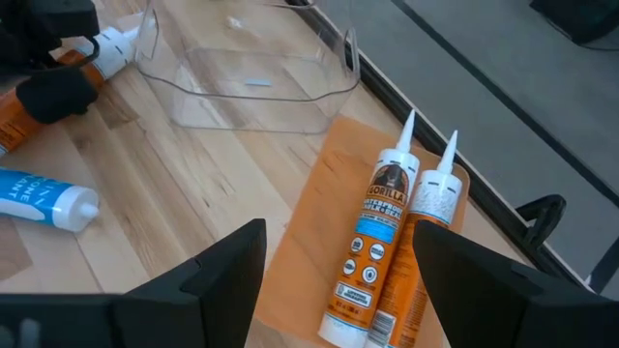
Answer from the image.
Input: how much further does the gripper need to advance to be level with the orange tray at pixel (319,204)
(in cm) Just the number.
Output: 28.3
